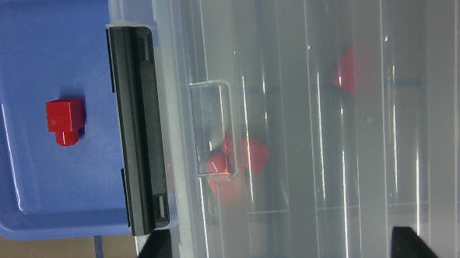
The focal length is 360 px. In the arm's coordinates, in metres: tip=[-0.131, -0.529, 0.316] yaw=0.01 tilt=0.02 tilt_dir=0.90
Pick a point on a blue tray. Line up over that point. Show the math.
Blue tray: pixel (61, 192)
Spot straight below the gripper: (259, 126)
Offset right in the image ≈ -0.270 m
Offset up in the image ≈ -0.083 m
Image right, in the arm's axes = (cos(yaw), sin(yaw)) = (cos(0.01), sin(0.01)) = (1.000, 0.010)
Image up, in the arm's axes = (-sin(yaw), cos(yaw)) = (-0.010, 1.000)
Move = offset right × image right + offset up × image up = -0.270 × (1.000, 0.010) + (-0.083) × (-0.010, 1.000) = (-0.269, -0.086) m
Goal = tip + move = (-0.131, -0.529) + (-0.269, -0.086) = (-0.400, -0.615) m
Distance to move = √((-0.269)² + (-0.086)²) = 0.282 m
Lined up before the move (within 0.02 m)? 0.282 ≥ 0.02, so no
